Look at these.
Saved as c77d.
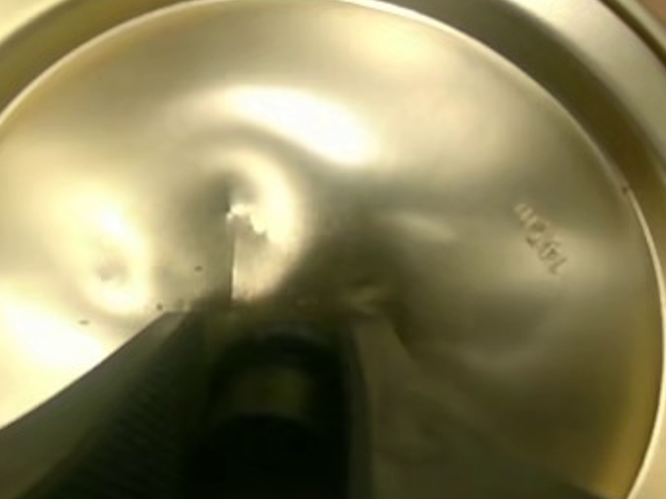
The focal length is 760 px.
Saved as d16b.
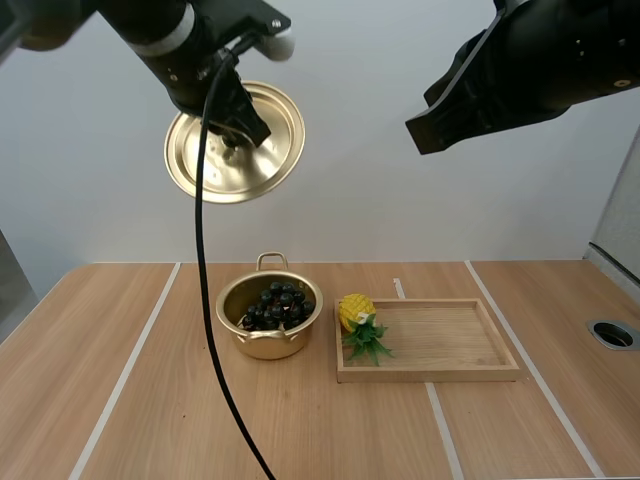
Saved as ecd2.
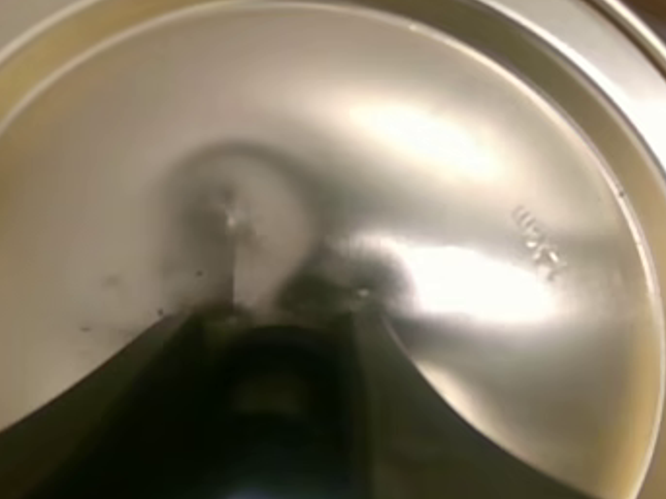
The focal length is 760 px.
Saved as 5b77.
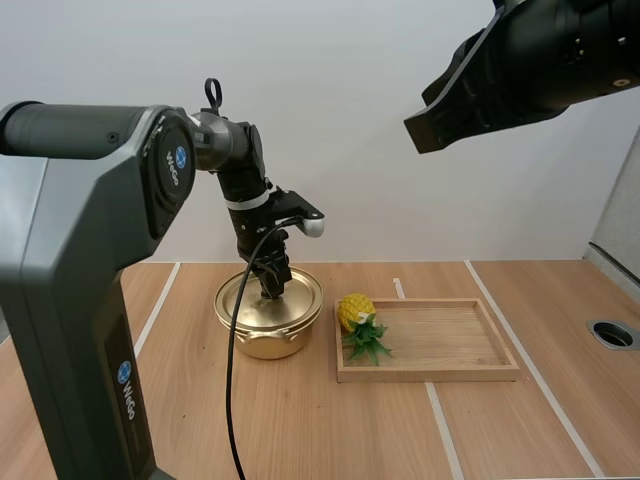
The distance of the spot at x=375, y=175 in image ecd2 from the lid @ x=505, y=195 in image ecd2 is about 0.023 m.
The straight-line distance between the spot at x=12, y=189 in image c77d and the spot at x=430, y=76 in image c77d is 0.078 m.
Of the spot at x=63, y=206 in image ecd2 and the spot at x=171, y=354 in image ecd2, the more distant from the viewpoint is the spot at x=63, y=206 in image ecd2.
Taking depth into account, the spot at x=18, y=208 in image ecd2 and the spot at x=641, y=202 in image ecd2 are 0.111 m apart.
